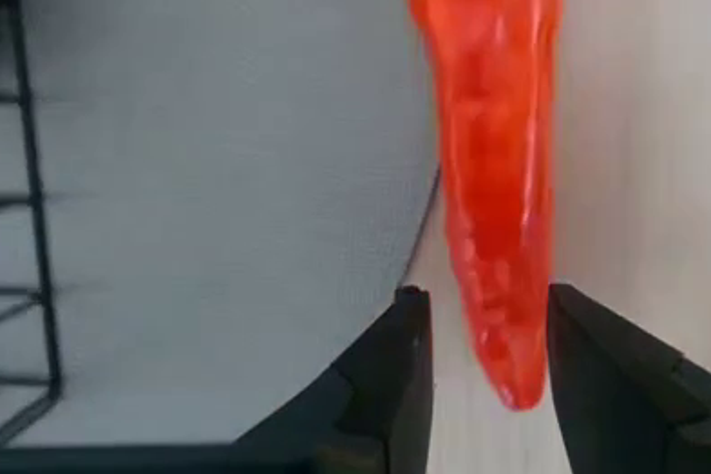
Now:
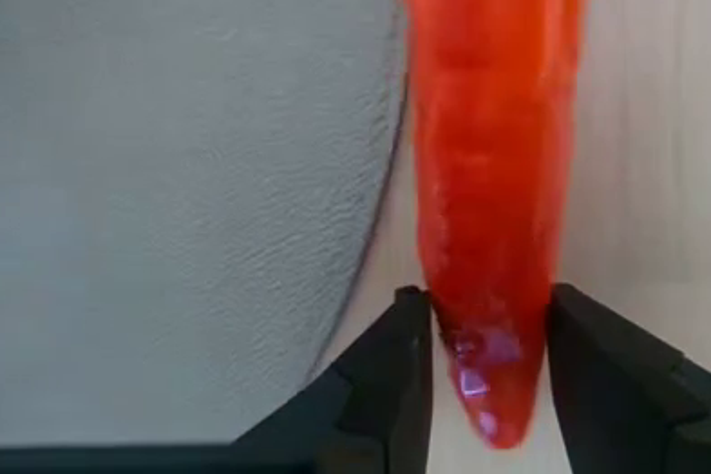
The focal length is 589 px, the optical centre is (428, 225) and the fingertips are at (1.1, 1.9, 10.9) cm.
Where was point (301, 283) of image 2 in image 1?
[369, 265]
